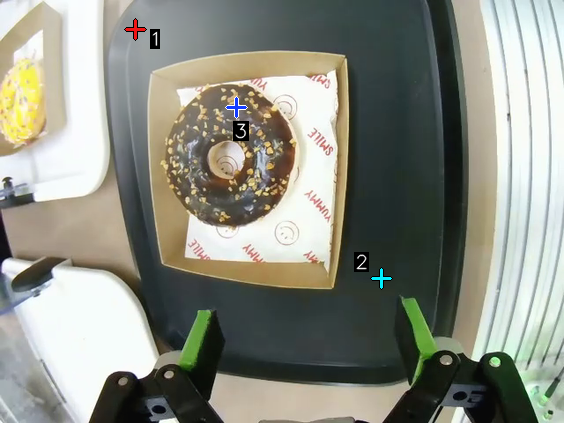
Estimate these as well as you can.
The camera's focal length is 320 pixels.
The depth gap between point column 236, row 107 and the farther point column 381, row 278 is 4.5 centimeters.
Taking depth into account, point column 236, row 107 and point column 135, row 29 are 14.2 centimeters apart.
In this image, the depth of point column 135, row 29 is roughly 22.0 centimeters.
